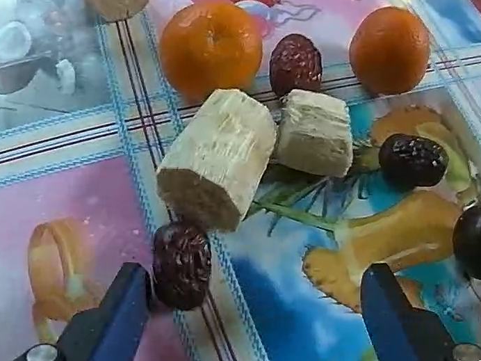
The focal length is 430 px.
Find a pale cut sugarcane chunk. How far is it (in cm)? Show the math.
Location: (210, 173)
Edges: (180, 134), (259, 182)
Span in the image = sqrt((259 - 180)^2 + (182 - 134)^2) = 92 px
Actual span ≈ 2.6 cm
Distance = focal length * actual span / span in the image = 430 * 2.6 / 92 = 12.2 cm
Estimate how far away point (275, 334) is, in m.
0.120
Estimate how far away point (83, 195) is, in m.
0.127
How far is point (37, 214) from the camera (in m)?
0.121
